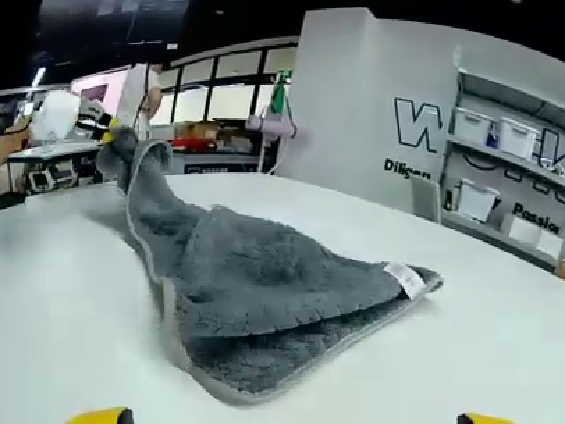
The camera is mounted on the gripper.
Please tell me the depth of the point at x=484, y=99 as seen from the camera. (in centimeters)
It's 199.1 cm away.
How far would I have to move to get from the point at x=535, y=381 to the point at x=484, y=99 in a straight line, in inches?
Around 103.4 in.
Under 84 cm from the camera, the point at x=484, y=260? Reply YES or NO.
YES
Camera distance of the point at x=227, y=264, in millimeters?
Roughly 283 mm from the viewpoint.
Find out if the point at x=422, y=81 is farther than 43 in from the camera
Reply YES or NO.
YES
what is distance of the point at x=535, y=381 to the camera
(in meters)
Roughly 0.186 m from the viewpoint.
